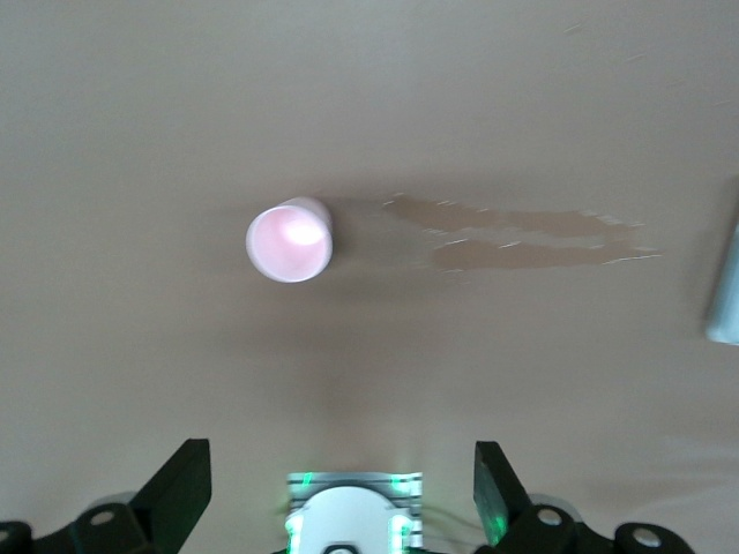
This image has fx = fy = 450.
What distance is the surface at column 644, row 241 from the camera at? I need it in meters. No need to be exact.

0.50

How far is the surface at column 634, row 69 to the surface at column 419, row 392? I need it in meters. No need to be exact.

0.43

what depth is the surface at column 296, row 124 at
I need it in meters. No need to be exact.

0.46

